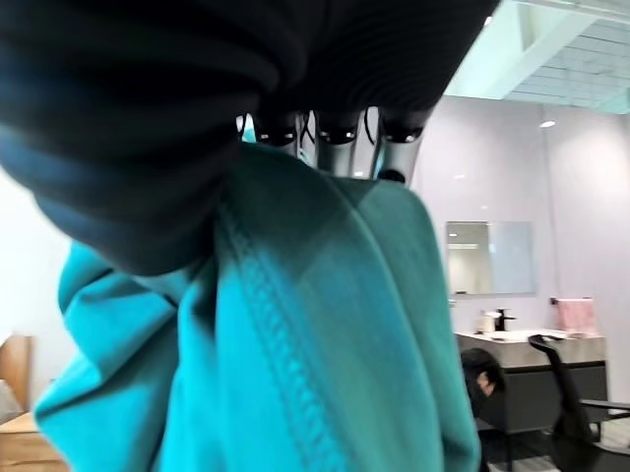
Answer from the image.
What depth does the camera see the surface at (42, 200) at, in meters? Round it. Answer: That's 0.06 meters.
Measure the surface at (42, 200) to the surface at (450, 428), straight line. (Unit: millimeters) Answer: About 107 millimeters.
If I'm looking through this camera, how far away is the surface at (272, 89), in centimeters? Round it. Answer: About 7 centimeters.
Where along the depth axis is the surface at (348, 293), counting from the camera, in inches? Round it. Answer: I'd say 3 inches.
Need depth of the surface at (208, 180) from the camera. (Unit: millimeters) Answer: About 65 millimeters.
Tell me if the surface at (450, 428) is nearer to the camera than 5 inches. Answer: yep
